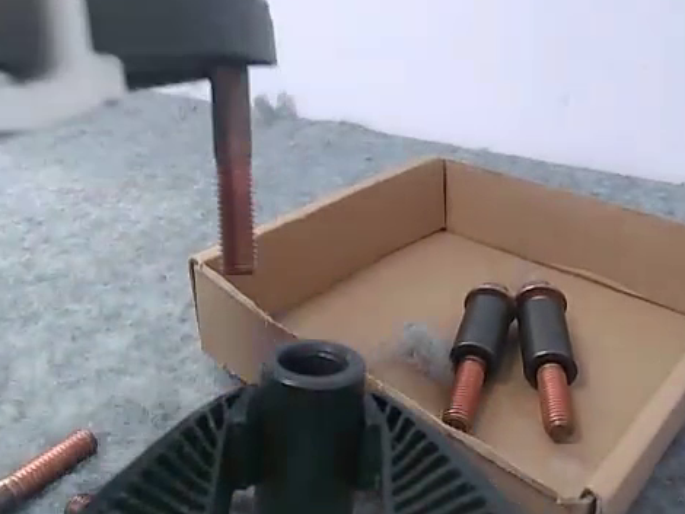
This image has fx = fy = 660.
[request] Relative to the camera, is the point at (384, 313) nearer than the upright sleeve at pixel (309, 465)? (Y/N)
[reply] N
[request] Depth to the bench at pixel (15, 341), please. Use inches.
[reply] 10.3 inches
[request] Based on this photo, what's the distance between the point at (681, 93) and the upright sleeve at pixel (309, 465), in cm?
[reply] 34.8 centimeters
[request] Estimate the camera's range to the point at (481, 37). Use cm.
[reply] 41.4 centimeters
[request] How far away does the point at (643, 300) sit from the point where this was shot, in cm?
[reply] 27.4 centimeters
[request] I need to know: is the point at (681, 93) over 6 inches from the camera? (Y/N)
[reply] Y
